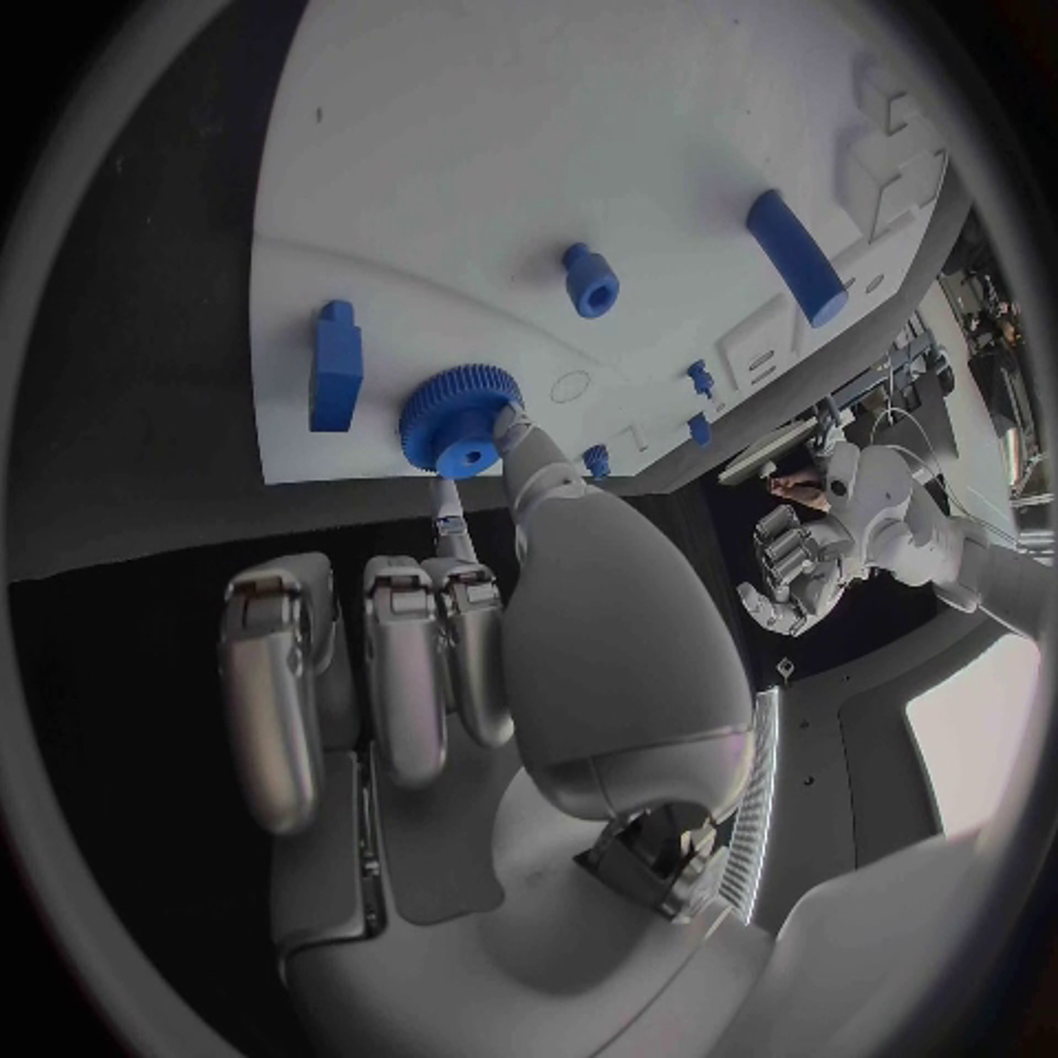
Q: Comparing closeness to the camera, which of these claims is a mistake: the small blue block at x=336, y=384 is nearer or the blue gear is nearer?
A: The blue gear is nearer
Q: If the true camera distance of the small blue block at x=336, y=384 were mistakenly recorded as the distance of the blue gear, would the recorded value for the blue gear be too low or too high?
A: Too low
